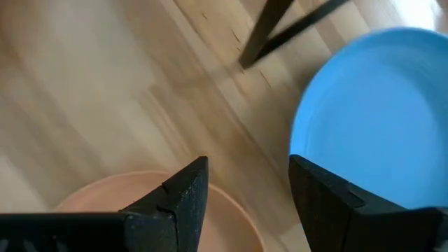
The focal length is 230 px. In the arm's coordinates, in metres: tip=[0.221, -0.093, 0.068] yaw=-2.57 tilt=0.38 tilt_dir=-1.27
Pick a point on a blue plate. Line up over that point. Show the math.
Blue plate: pixel (371, 126)
Going straight down, the gripper lands at: (230, 148)
Gap right in the image ≈ 0.128 m
Gap up in the image ≈ 0.018 m
Image right, in the arm's axes = (cos(yaw), sin(yaw)) = (cos(-2.57), sin(-2.57)) = (-0.841, -0.541)
Image up, in the arm's axes = (-sin(yaw), cos(yaw)) = (0.541, -0.841)
Move = gap right · image right + gap up · image up = 0.128 · (-0.841, -0.541) + 0.018 · (0.541, -0.841) = (-0.098, -0.084) m
Goal = tip + move = (0.221, -0.093) + (-0.098, -0.084) = (0.123, -0.177) m
Length of the move = √((-0.098)² + (-0.084)²) = 0.129 m
Lined up before the move (within 0.02 m)? 0.129 ≥ 0.02, so no
